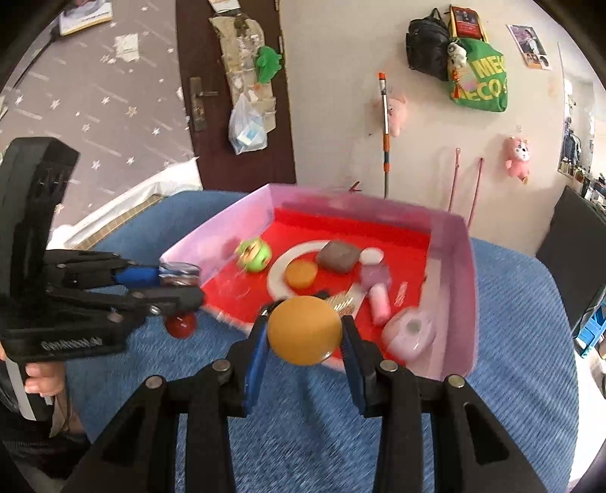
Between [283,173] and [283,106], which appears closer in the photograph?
[283,106]

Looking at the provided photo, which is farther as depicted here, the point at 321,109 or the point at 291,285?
the point at 321,109

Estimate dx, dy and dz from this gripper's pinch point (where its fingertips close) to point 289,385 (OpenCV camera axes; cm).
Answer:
(-1.3, 6.9, 5.1)

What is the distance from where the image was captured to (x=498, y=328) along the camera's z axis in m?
0.186

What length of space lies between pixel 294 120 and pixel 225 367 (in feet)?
5.158

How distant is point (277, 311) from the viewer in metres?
0.113

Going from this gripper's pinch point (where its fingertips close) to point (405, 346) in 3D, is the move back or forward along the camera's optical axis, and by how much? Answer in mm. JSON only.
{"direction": "forward", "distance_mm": 46}

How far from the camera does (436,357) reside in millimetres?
181

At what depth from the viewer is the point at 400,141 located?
107.8cm

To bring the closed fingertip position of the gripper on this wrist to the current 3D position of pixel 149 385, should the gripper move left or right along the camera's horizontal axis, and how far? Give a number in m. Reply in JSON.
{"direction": "left", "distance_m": 0.053}

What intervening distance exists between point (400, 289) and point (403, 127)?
3.826ft

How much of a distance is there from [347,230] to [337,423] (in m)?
0.256

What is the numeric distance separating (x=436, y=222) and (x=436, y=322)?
0.442 ft

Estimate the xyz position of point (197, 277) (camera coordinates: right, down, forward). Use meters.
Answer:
(-0.071, 0.009, 0.144)

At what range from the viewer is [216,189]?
38.94 inches

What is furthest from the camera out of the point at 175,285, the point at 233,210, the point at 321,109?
the point at 321,109

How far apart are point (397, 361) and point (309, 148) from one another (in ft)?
4.847

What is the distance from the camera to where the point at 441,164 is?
3.376 feet

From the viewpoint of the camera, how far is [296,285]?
0.262m

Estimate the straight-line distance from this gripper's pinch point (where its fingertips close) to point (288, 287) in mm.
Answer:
146

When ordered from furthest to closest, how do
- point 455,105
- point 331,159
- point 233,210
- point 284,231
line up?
point 331,159, point 455,105, point 284,231, point 233,210

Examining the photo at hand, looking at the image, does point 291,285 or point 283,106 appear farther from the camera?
point 283,106

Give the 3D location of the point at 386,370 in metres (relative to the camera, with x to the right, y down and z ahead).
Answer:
(0.029, 0.038, 0.072)

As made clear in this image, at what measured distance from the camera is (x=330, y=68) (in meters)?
0.978

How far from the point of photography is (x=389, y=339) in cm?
18.4

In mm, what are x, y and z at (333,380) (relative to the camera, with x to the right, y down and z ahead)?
(25, 100, 180)

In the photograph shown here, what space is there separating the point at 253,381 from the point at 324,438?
4.65 inches
